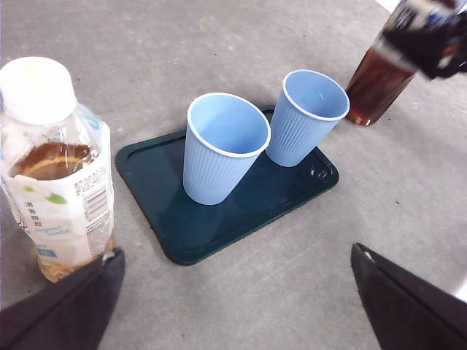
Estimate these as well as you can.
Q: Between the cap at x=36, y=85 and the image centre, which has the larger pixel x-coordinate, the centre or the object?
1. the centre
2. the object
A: 1
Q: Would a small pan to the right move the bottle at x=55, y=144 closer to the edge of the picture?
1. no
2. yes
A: 2
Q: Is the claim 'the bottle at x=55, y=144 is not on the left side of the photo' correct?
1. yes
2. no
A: 2
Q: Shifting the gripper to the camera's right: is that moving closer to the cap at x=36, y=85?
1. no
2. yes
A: 1
